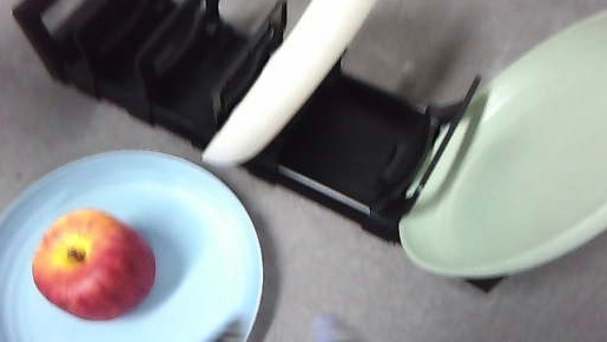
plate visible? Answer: yes
